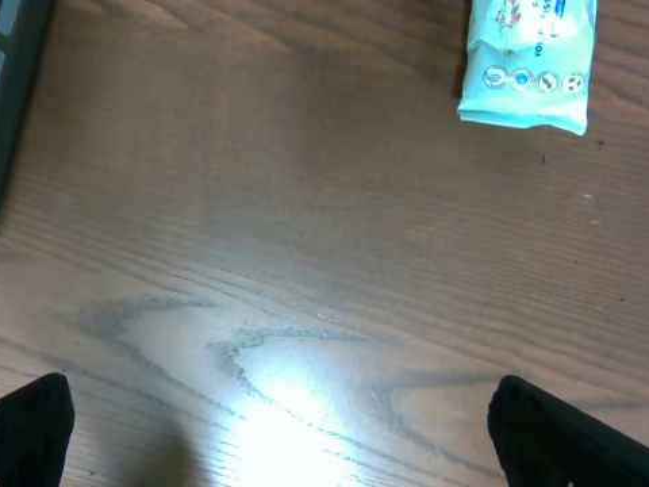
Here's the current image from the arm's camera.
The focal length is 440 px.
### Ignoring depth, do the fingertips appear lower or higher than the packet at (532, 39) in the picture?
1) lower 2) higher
1)

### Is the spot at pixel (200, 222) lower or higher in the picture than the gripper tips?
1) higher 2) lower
1)

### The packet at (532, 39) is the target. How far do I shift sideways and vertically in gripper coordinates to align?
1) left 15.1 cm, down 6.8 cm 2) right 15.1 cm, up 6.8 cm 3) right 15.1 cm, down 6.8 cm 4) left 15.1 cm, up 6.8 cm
2)

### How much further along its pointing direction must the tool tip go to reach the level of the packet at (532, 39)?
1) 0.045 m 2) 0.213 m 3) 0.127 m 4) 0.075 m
2)

